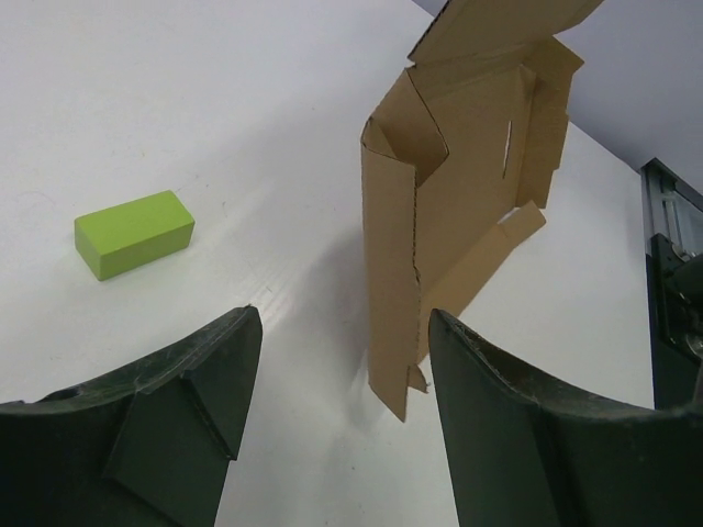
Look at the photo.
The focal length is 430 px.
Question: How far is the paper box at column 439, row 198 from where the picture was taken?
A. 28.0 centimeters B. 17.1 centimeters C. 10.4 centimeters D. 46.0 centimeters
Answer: A

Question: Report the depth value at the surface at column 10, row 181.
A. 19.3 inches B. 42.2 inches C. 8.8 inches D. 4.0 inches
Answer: C

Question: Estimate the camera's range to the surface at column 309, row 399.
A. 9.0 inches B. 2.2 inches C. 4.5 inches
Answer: A

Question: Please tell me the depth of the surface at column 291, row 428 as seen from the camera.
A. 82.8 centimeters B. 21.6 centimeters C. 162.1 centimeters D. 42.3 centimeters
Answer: B

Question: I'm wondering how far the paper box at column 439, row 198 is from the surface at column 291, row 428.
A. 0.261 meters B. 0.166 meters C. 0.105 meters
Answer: B

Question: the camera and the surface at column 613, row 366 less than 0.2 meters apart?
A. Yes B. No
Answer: B

